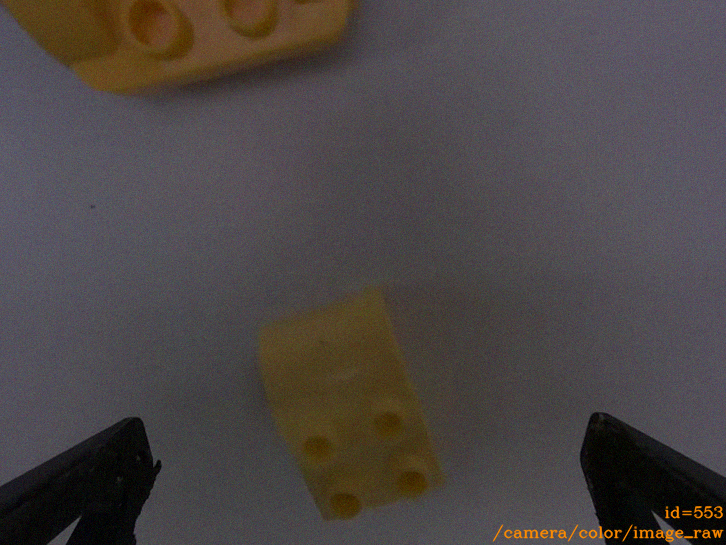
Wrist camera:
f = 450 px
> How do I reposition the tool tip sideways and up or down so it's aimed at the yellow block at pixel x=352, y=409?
3 mm to the left; 5 mm up
